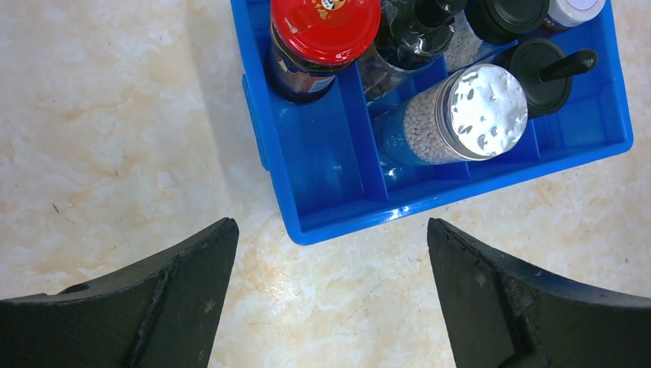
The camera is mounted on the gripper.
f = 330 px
[request] Does the end effector need a leftward or rightward shift to align with the black-capped bottle at pixel (503,15)?
[reply] right
[request] How much farther forward along the gripper's axis is the black-capped bottle at pixel (503,15) than the fingertips in m? Round it.
[reply] 0.18 metres
